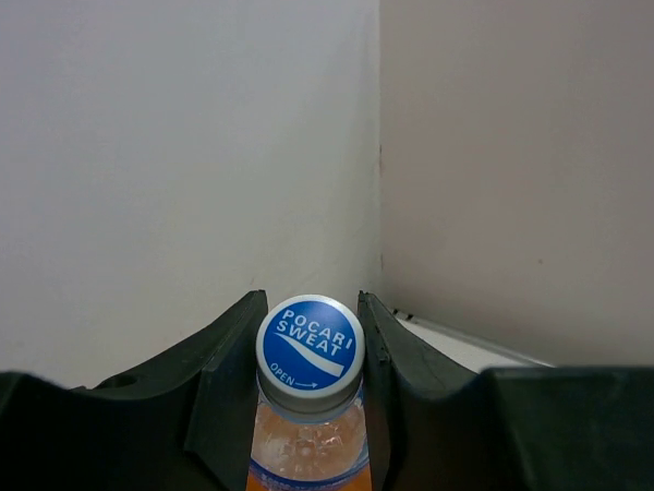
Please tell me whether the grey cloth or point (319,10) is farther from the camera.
No grey cloth in this image.

Point to the blue-capped bottle, then give the depth in centimetres.
(310,343), 11.5 centimeters

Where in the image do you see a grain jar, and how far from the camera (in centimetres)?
Not visible.

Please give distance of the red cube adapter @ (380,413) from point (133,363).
No red cube adapter in view.

Locate any back wall and estimate the distance from the camera (centimetres).
(171,152), 39.2 centimeters

Distance of point (580,333) from the lens?
68.8 centimeters.

How far does point (553,267) lie from the point of view of this shot?
66.6 centimeters.

